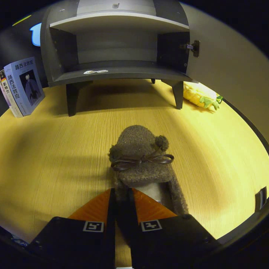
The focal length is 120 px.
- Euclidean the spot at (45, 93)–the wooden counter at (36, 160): 39.8 centimeters
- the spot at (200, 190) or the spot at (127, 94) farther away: the spot at (127, 94)
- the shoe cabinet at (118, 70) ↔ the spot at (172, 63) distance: 21.2 centimeters
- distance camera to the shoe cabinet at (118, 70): 23.0 centimeters
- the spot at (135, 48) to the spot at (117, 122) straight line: 38.3 centimeters
